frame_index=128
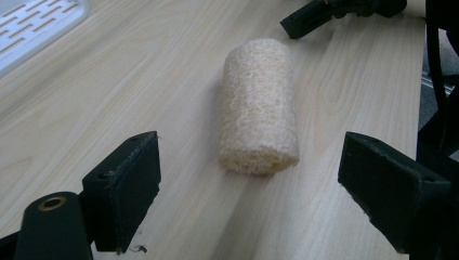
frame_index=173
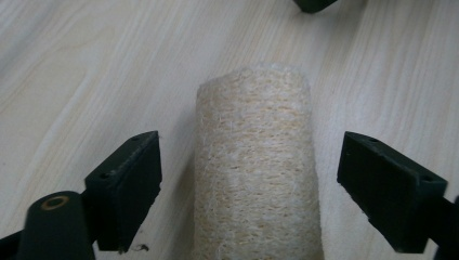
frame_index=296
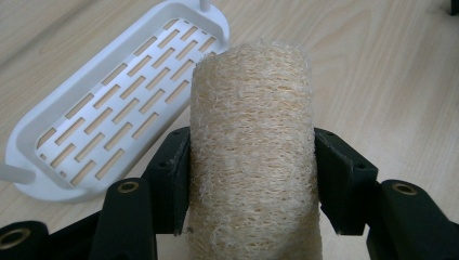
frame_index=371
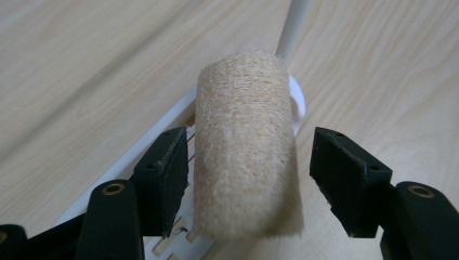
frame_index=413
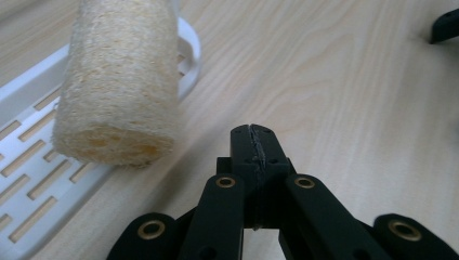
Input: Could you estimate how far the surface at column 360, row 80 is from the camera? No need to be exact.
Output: 7 in.
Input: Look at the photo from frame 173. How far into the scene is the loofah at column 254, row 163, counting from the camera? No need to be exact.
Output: 3 in.
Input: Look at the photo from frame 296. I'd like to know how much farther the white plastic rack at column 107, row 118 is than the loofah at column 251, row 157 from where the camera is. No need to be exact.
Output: 4 in.
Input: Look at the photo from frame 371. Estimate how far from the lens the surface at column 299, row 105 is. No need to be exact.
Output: 5 in.
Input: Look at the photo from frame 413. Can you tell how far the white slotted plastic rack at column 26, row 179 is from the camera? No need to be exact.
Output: 4 in.
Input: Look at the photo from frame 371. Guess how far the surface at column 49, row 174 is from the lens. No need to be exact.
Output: 5 in.
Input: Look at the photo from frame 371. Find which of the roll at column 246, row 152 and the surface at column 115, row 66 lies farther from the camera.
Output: The surface at column 115, row 66.
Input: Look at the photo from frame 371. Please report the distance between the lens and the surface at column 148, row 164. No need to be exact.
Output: 3 in.
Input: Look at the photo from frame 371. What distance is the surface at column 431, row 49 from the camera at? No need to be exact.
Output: 7 in.
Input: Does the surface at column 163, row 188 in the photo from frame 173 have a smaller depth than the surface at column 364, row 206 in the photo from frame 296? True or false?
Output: False.
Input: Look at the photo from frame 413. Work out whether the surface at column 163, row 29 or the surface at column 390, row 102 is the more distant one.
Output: The surface at column 390, row 102.
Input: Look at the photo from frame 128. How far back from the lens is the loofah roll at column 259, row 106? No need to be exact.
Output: 5 in.
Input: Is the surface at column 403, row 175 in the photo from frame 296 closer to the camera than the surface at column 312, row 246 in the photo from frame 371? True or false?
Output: False.
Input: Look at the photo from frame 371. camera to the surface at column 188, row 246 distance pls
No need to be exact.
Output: 5 in.
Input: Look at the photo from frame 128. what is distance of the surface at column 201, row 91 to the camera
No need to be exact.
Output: 7 in.
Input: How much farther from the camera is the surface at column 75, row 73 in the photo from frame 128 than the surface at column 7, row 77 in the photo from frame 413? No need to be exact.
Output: 2 in.
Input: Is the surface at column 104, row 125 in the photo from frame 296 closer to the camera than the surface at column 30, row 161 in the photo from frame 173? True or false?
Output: False.
